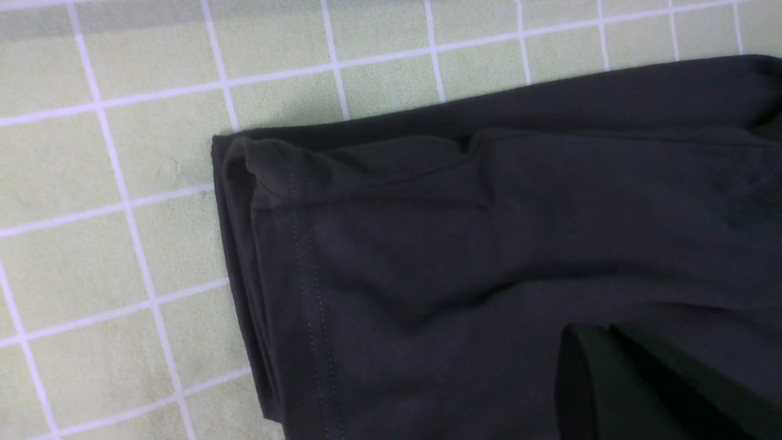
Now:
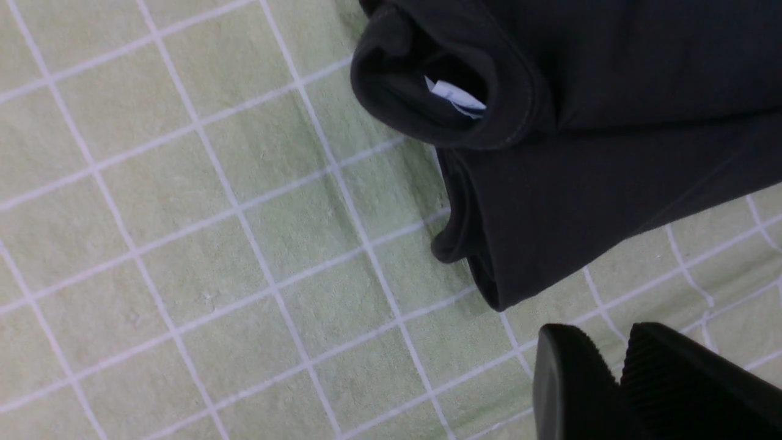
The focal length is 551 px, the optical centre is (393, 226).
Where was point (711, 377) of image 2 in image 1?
on the gripper
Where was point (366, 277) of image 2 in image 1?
out of view
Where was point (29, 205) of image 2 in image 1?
out of view
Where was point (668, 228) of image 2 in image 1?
out of view
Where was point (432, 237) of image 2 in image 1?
out of view
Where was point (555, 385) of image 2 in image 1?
on the gripper
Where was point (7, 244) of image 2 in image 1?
out of view
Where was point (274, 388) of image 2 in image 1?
out of view
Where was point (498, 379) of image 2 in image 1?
out of view
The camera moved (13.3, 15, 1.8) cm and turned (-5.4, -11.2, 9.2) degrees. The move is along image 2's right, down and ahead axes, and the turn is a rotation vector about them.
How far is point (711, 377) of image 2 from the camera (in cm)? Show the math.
Match in image 1: it moves with the camera, so can't triangulate
Estimated depth: about 9.7 cm
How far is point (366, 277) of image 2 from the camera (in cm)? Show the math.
Match in image 1: out of view, so can't triangulate
Estimated depth: about 26.1 cm
